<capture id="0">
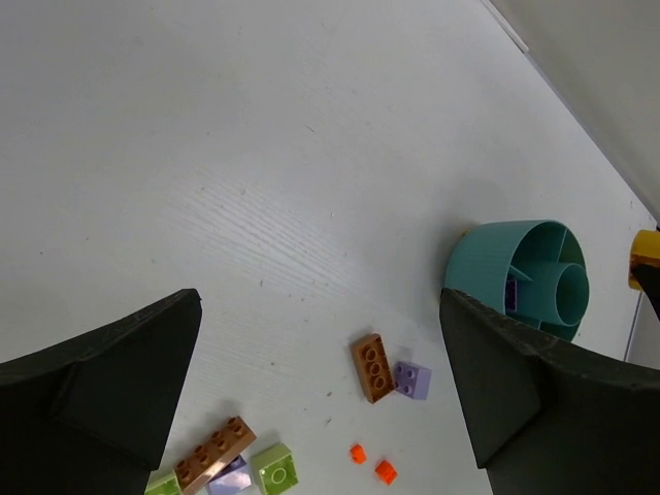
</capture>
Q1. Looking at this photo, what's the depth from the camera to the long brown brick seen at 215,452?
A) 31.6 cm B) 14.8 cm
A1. A

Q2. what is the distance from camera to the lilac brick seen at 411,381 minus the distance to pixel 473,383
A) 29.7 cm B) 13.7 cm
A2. A

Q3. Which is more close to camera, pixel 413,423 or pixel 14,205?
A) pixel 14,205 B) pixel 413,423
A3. A

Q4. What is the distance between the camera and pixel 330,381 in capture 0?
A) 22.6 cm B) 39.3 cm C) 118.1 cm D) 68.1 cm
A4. B

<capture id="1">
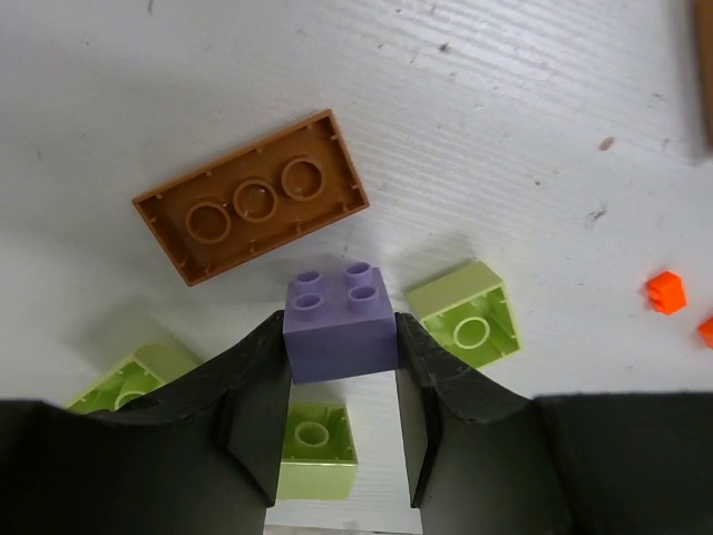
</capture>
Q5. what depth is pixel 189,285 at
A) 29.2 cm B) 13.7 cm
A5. B

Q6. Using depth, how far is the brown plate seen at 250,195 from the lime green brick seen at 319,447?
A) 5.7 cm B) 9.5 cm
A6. B

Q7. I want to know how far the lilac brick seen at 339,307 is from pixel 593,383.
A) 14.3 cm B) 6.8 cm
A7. A

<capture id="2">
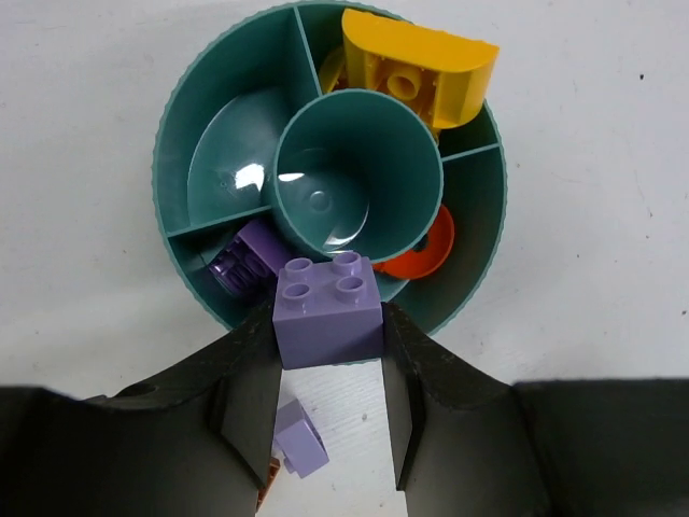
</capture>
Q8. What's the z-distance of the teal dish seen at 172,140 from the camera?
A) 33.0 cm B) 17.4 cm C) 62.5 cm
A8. B

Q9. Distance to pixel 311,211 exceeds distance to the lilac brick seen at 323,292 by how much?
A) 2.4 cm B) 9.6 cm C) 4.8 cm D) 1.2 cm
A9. B

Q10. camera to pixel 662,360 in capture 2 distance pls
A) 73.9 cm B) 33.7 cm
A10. B

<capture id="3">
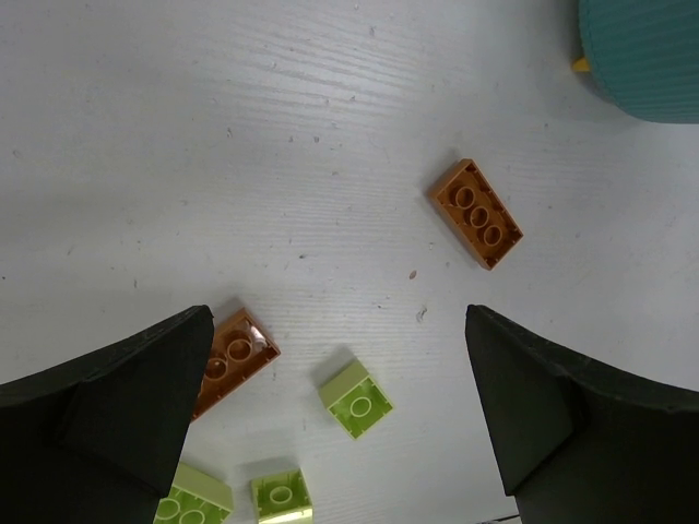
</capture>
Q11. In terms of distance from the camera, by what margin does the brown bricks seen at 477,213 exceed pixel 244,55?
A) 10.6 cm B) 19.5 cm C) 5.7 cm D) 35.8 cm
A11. C

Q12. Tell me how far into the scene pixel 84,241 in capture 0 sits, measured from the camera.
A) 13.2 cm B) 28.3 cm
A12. B

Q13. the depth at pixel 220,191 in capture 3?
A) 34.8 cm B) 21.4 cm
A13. B

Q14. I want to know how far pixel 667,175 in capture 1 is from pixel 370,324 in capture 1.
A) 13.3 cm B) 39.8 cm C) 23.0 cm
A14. A

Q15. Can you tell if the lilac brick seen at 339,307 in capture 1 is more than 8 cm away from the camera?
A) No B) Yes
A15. B

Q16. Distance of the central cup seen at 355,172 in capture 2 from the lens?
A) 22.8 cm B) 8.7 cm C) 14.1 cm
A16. A

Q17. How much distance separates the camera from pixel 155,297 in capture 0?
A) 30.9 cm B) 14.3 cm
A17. A

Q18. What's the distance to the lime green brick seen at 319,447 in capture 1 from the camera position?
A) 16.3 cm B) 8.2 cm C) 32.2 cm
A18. A

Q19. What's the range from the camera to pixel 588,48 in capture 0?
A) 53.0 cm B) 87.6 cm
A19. A

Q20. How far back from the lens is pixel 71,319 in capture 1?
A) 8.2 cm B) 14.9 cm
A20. B

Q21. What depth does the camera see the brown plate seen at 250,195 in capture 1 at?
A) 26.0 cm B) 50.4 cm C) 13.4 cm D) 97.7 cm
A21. C

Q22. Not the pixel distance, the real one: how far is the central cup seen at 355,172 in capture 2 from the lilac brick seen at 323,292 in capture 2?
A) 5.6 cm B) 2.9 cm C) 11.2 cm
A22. C

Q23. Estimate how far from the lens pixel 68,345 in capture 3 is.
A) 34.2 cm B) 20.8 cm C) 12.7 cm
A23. B

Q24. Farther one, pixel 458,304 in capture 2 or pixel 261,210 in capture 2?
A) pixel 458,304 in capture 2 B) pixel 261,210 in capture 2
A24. A

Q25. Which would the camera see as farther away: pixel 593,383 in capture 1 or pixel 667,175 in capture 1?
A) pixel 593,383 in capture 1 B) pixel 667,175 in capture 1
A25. A

